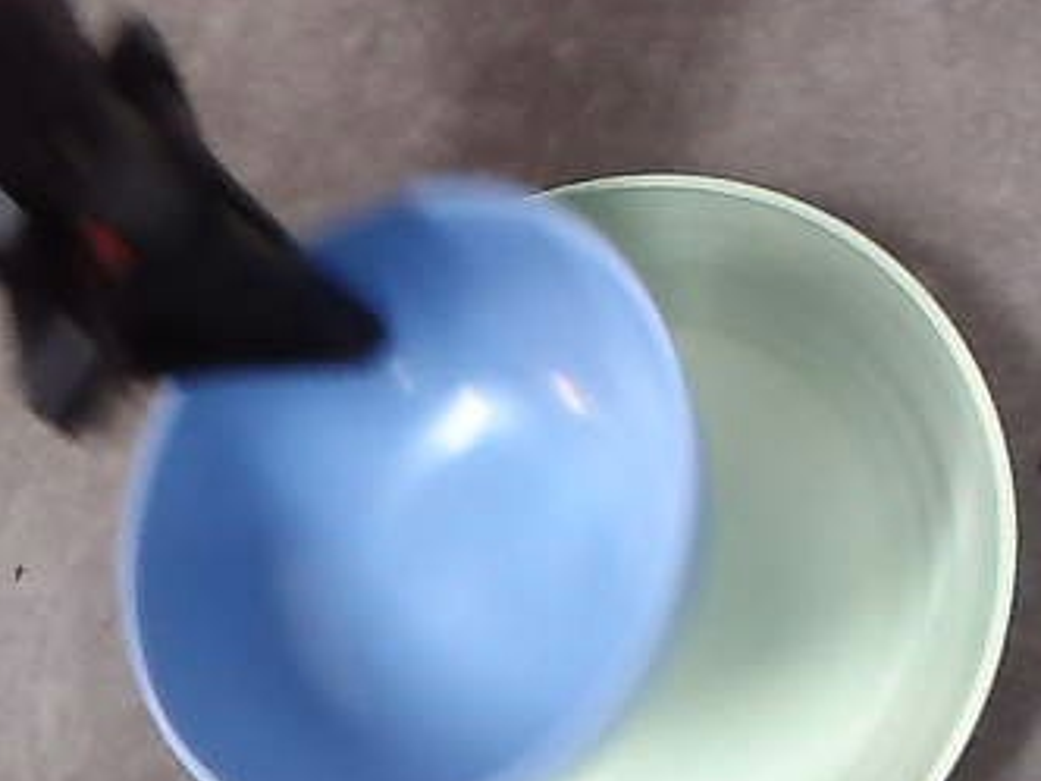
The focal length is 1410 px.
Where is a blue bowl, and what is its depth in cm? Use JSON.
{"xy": [409, 563], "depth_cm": 34.7}
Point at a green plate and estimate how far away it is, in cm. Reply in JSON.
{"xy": [797, 729], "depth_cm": 31.8}
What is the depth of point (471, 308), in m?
0.33
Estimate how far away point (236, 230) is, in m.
0.29
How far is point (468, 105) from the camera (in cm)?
42.0
